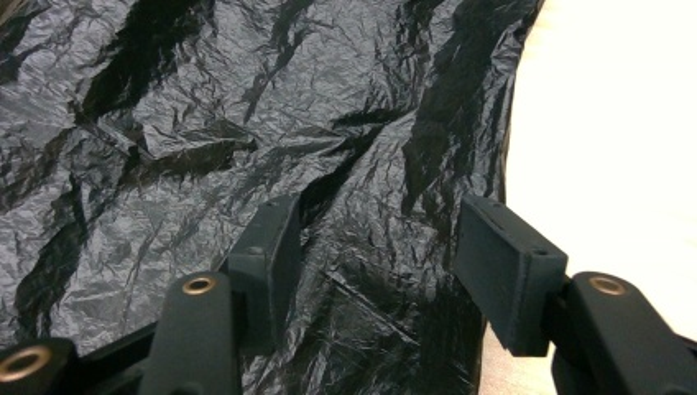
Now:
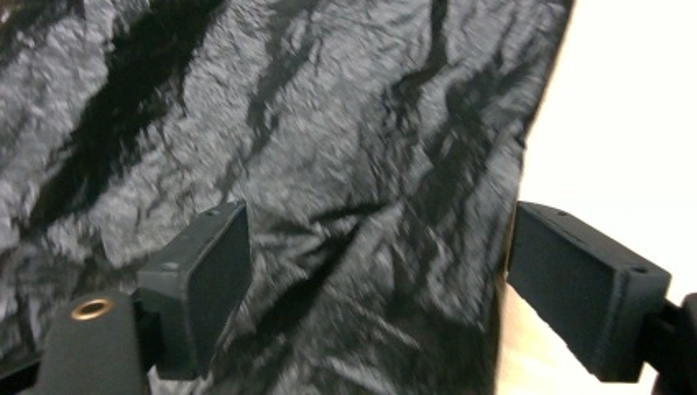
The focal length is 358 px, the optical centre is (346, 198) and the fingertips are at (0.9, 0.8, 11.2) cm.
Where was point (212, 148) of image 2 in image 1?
[240, 63]
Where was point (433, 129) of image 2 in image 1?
[442, 45]
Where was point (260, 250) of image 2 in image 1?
[287, 151]
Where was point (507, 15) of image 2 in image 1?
out of view
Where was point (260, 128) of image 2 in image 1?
[284, 45]
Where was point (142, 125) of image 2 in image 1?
[177, 39]
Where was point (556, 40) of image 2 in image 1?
out of view
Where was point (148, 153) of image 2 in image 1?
[183, 65]
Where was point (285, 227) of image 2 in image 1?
[308, 132]
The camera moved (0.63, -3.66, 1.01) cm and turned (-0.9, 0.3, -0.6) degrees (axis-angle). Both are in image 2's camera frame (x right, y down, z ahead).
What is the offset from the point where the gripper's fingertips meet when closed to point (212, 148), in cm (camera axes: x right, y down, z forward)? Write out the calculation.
In image 1: (240, 63)
Lens distortion: small
Corrected for the turn = (240, 63) rotated by (0.9, -0.3, 0.6) degrees = (239, 55)
Parallax in y = 55 - 148 = -93 px
Pixels from centre = 55 - 198 = -143 px
Depth = (focal length * move down - pixels from centre * move ahead) / parallax = (358 * (-3.66) - (-143) * 1.01) / (-93) = (-1310.28 - (-144.43)) / (-93) = -1165.85 / (-93) = 12.5 cm
Right of the camera = (x - centre x) * depth / focal length = (212 - 346) * 12.5 / 358 = -4.7 cm
Down from the camera = (y - centre y) * depth / focal length = (148 - 198) * 12.5 / 358 = -1.7 cm
From the fingertips = (right, down, depth) - fingertips = (-4.7, -1.7, 12.5) - (0.9, 0.8, 11.2) = (-5.6, -2.5, 1.3) cm
Between the fingers? no
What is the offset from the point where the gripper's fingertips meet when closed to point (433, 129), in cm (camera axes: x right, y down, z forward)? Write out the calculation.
In image 1: (442, 45)
Lens distortion: small
Corrected for the turn = (442, 45) rotated by (0.9, -0.3, 0.6) degrees = (442, 40)
Parallax in y = 40 - 129 = -89 px
Pixels from centre = 40 - 198 = -158 px
Depth = (focal length * move down - pixels from centre * move ahead) / parallax = (358 * (-3.66) - (-158) * 1.01) / (-89) = (-1310.28 - (-159.58)) / (-89) = -1150.7 / (-89) = 12.9 cm
Right of the camera = (x - centre x) * depth / focal length = (433 - 346) * 12.9 / 358 = 3.1 cm
Down from the camera = (y - centre y) * depth / focal length = (129 - 198) * 12.9 / 358 = -2.5 cm
From the fingertips = (right, down, depth) - fingertips = (3.1, -2.5, 12.9) - (0.9, 0.8, 11.2) = (2.2, -3.3, 1.7) cm
Between the fingers? no
